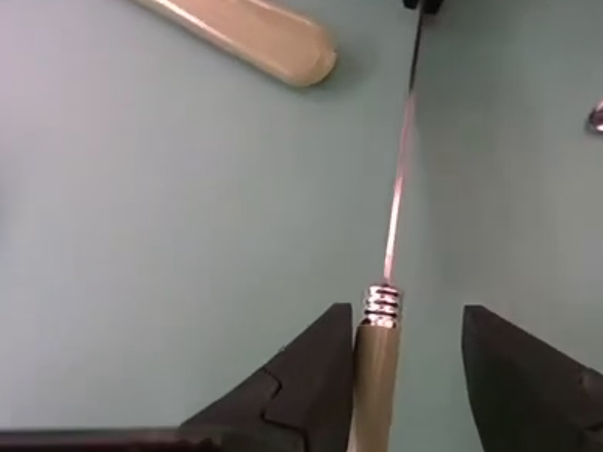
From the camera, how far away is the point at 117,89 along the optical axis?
0.531 ft

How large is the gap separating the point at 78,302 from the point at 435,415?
0.337 feet

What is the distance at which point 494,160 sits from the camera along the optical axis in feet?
0.421

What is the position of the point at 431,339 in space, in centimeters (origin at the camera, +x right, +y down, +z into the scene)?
(3.3, 2.9, 12.3)

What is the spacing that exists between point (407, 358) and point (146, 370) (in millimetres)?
70

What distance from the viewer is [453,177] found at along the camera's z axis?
130mm

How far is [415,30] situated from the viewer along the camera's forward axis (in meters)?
0.142

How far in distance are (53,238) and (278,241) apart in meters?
0.068

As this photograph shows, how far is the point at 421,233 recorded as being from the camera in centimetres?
12.9

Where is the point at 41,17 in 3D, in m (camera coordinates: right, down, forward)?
(-0.083, -0.067, 0.175)

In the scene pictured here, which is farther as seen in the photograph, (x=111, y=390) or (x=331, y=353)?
(x=111, y=390)

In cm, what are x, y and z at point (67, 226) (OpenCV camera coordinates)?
(-6.7, 0.0, 15.5)

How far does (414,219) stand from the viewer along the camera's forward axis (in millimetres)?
130

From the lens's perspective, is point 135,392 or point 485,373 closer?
point 485,373

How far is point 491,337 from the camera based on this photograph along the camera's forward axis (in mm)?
83

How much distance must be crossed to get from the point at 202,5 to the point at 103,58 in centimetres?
3.7

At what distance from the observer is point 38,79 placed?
170 millimetres

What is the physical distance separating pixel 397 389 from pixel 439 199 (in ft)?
0.163

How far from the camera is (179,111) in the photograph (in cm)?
15.5

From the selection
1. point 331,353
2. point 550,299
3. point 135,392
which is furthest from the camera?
point 135,392

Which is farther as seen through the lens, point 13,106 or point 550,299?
point 13,106

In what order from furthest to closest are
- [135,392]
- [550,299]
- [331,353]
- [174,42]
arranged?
[174,42], [135,392], [550,299], [331,353]

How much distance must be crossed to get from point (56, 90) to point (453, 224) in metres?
0.128
